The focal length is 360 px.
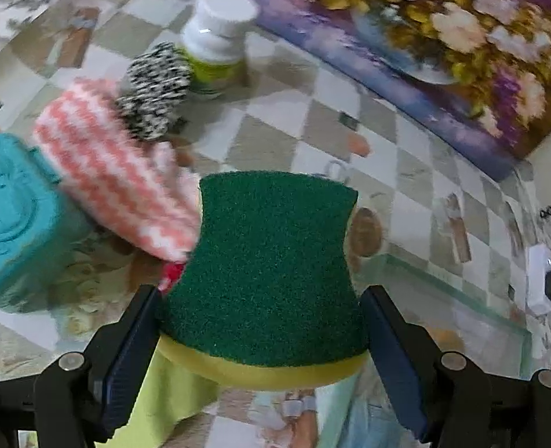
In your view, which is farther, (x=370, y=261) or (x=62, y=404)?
(x=370, y=261)

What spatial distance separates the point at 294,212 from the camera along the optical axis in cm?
12.4

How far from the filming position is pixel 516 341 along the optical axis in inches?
15.16

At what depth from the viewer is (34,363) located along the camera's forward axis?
18.8 cm

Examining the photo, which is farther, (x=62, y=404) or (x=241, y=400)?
(x=241, y=400)

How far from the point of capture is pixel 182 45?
0.27 meters

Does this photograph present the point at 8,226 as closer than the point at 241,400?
Yes

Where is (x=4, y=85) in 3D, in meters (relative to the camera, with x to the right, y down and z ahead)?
(-0.238, -0.118, 0.227)

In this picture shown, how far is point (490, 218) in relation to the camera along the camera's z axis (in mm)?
457

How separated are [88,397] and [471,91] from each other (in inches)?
20.24

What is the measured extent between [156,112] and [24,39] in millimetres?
165

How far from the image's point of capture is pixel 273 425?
0.797 ft

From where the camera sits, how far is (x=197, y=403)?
0.21m

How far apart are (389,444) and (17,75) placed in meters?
0.46

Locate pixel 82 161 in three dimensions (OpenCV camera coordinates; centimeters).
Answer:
(-14.3, -4.5, 23.3)

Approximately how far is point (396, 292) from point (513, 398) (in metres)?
0.27

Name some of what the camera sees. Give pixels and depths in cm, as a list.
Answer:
- leopard-print scrunchie (153, 90): 26.3 cm
- lime cloth (144, 414): 18.6 cm
- green-and-yellow sponge (266, 259): 11.6 cm

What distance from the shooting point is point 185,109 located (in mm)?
311
